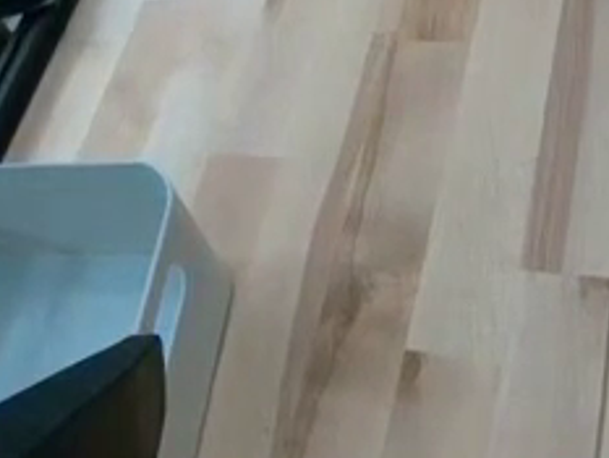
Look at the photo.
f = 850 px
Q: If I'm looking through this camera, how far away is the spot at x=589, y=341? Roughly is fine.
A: Roughly 347 mm from the viewpoint.
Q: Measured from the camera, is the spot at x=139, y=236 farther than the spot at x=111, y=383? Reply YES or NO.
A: YES.
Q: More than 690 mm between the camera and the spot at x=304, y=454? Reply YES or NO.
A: NO.
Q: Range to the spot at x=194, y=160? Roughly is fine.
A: About 467 mm from the camera.
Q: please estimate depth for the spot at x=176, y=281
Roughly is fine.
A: 378 mm, roughly.
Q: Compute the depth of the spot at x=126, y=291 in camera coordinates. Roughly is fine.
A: It's roughly 437 mm from the lens.
